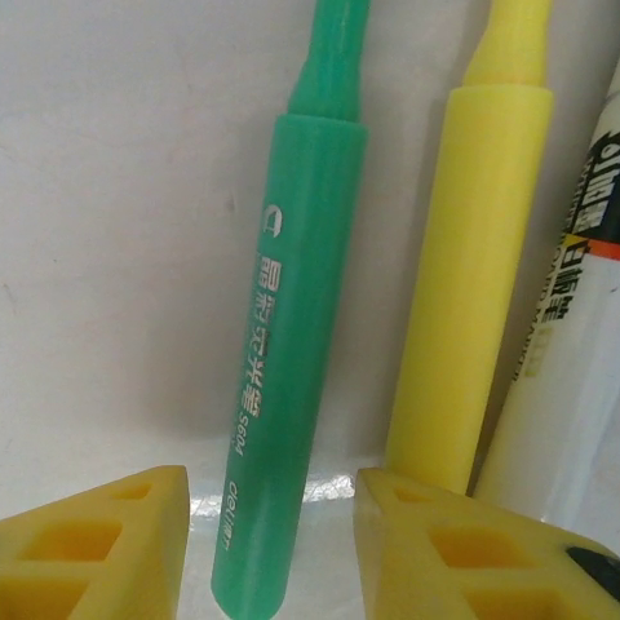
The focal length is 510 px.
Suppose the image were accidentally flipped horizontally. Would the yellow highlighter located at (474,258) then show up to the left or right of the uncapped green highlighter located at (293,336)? left
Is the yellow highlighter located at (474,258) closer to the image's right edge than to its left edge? yes
